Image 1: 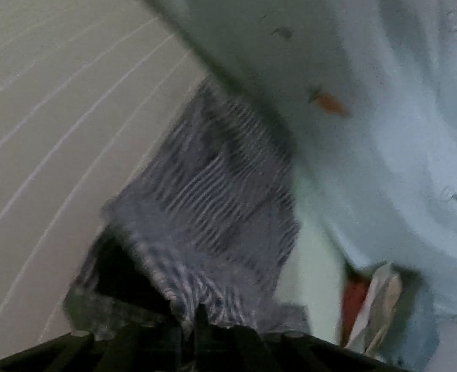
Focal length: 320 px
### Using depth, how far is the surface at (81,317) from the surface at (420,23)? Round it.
I'd say 48 cm.

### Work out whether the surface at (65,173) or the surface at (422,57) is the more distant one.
The surface at (422,57), by depth.

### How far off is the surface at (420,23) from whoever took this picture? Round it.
31 cm.

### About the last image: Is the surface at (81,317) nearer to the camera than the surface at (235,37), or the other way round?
The surface at (81,317) sits closer.

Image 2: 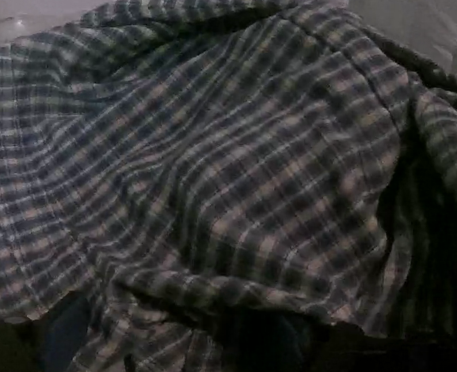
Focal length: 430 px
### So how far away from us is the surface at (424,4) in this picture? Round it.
Roughly 36 cm.

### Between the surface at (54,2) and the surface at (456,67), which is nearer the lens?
The surface at (54,2) is closer to the camera.

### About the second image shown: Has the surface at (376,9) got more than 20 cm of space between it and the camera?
Yes

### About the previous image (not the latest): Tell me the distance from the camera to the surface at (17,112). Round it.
Roughly 21 cm from the viewpoint.

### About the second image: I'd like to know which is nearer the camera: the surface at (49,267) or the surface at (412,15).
The surface at (49,267) is closer.

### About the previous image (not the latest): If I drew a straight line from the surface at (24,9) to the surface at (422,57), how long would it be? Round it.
My estimate is 46 cm.

